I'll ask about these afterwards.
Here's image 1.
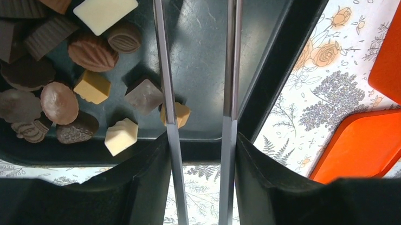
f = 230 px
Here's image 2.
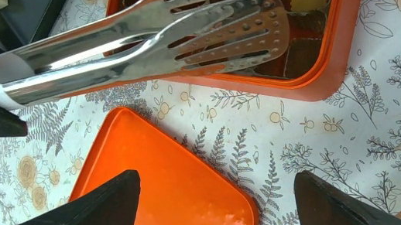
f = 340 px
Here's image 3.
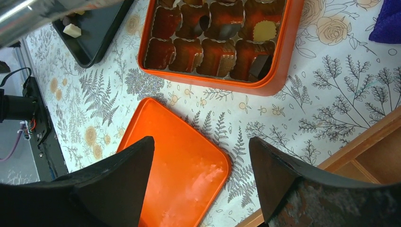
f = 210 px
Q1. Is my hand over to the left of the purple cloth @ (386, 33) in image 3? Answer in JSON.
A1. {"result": true}

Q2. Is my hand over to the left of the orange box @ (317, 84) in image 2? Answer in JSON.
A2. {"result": true}

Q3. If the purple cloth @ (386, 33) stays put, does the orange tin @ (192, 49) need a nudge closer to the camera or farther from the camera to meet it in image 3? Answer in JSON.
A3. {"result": "closer"}

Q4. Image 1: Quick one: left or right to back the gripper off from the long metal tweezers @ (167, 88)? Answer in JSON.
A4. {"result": "right"}

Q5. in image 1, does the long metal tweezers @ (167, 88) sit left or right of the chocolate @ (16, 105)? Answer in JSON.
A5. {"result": "right"}

